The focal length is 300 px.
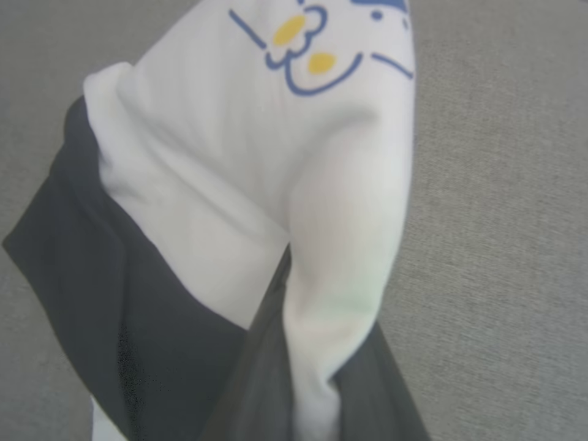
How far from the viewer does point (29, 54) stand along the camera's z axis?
0.201 m

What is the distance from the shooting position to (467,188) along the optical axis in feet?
0.556

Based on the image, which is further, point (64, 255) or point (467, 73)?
point (467, 73)

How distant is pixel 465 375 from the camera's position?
0.147 meters

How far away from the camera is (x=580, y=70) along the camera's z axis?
7.62 inches

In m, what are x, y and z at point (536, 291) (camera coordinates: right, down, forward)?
(0.129, 0.038, 0.155)

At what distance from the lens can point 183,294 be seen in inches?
6.02

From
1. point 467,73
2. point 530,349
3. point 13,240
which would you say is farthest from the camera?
point 467,73

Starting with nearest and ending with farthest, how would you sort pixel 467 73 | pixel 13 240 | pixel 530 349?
1. pixel 530 349
2. pixel 13 240
3. pixel 467 73

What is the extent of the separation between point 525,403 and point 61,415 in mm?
236

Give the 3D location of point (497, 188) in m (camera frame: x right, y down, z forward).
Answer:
(0.117, -0.019, 0.169)

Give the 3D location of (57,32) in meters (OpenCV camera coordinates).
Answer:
(-0.164, -0.131, 0.205)

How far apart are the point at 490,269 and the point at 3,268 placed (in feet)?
0.880

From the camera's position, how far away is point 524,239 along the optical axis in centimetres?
16.2

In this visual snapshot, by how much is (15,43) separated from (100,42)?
66 mm

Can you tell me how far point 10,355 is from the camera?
0.159 meters

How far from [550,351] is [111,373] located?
0.223 m

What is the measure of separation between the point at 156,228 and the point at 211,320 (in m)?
0.055

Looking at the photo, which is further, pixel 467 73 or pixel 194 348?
pixel 467 73

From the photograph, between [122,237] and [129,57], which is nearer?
[122,237]

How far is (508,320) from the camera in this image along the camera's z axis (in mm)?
152

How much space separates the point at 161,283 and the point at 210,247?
3.2 cm

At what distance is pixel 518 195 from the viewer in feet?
0.552
